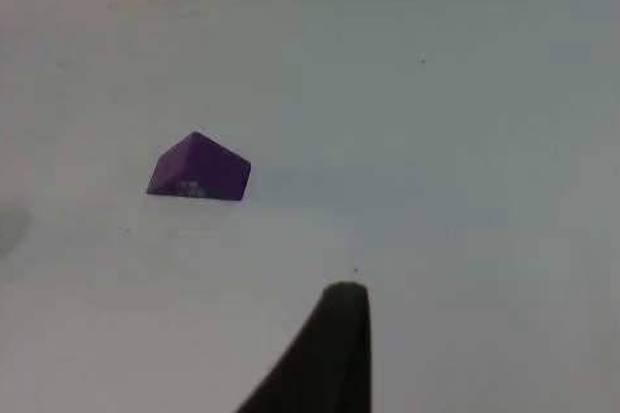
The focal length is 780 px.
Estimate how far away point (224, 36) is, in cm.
57.0
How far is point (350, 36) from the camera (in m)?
0.569
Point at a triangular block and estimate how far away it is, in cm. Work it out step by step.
Pixel: (201, 169)
Edges: (157, 162), (250, 169)
Apparent size = √((250 - 157)² + (169 - 162)²) = 93 px
Actual size ≈ 5.8 cm
Distance from the camera = focal length · actual size / apparent size = 780 · 5.8 / 93 = 48.6 cm
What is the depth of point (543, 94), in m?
0.531
